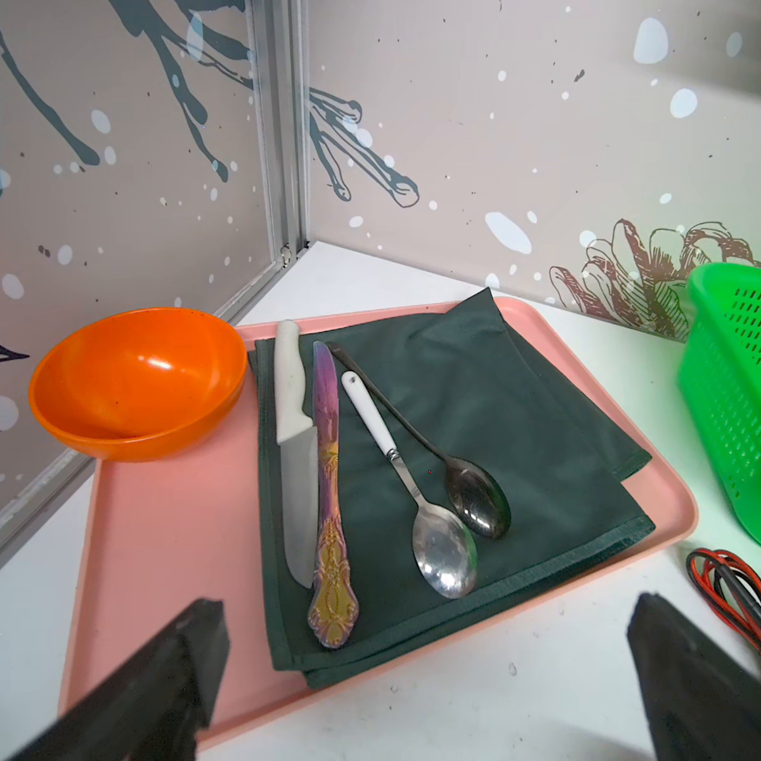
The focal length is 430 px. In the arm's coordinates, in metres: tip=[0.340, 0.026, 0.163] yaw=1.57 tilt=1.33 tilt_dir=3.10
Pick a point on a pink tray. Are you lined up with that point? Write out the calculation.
Pink tray: pixel (172, 524)
Spot straight below the gripper: (377, 759)
Error right in the picture ≈ -0.128 m
Error up in the picture ≈ 0.096 m
Picture right, in the arm's axes = (cos(yaw), sin(yaw)) = (cos(1.57), sin(1.57)) = (0.001, 1.000)
Picture up, in the arm's axes = (-sin(yaw), cos(yaw)) = (-1.000, 0.001)
Move = error right × picture right + error up × picture up = -0.128 × (0.001, 1.000) + 0.096 × (-1.000, 0.001) = (-0.096, -0.128) m
New position = tip + move = (0.340, 0.026) + (-0.096, -0.128) = (0.244, -0.102) m
Length of the move = √((-0.096)² + (-0.128)²) = 0.160 m
Lined up (within 0.02 m)? 0.160 ≥ 0.02, so no
